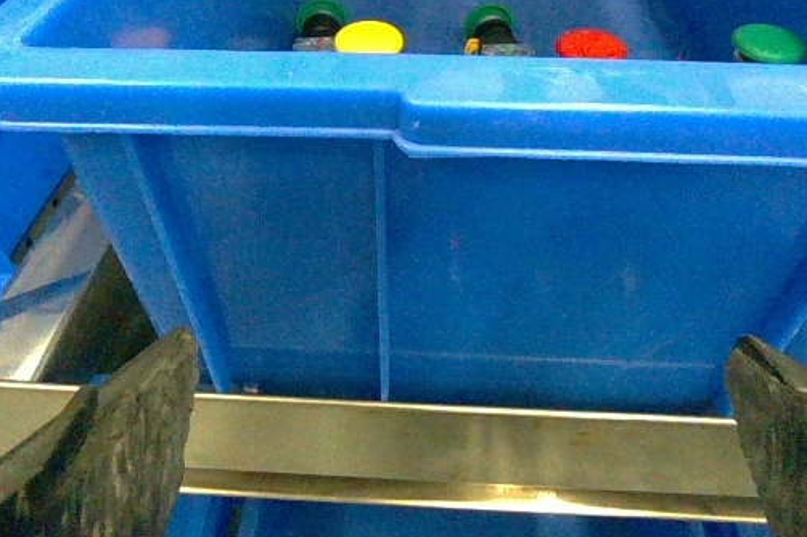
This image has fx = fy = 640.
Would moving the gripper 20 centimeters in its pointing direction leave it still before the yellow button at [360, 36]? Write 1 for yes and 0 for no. 1
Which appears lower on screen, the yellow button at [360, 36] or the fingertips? The fingertips.
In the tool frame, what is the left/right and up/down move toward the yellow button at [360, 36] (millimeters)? 31 millimeters to the left, then 44 millimeters down.
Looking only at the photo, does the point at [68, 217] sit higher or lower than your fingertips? Higher.
